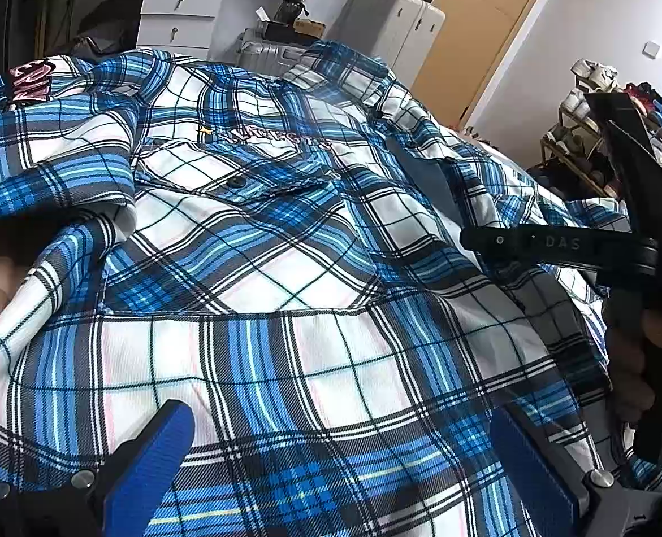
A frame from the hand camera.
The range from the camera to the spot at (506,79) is 188cm.
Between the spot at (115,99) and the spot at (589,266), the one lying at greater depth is the spot at (115,99).
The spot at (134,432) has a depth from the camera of 9cm.
